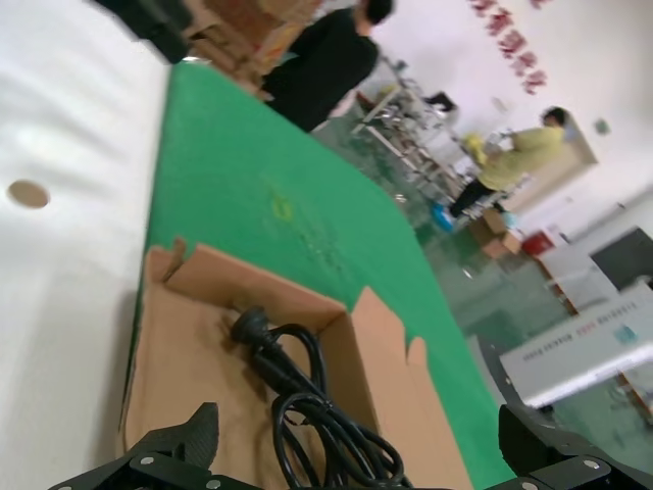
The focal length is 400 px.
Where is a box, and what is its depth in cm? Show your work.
Location: (491, 232)
Opposite edges: (479, 217), (507, 252)
Size in the image = √((507 - 479)² + (252 - 217)²) = 45 px
Actual size ≈ 58.5 cm
Distance from the camera = focal length × actual size / size in the image = 400 × 58.5 / 45 = 520.0 cm
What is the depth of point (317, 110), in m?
2.318
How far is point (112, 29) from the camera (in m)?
0.544
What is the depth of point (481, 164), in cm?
446.8
